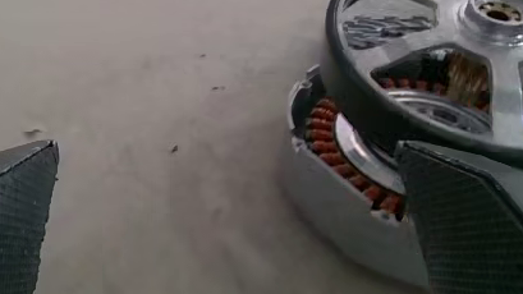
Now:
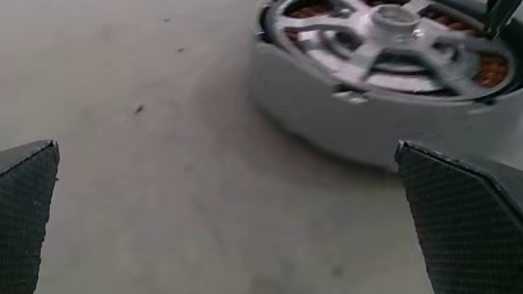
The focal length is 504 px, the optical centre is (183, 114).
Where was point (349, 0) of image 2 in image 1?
moved
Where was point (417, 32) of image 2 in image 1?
moved
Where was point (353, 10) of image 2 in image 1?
moved
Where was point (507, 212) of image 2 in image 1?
on the gripper
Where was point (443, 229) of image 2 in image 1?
on the gripper
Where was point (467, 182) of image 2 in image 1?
on the gripper
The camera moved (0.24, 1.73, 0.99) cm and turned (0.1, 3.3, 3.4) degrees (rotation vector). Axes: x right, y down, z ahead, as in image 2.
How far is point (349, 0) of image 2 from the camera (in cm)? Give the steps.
In image 1: it moved, so can't triangulate
Depth ≈ 21.6 cm
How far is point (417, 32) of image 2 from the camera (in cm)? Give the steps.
In image 1: it moved, so can't triangulate
Depth ≈ 19.4 cm
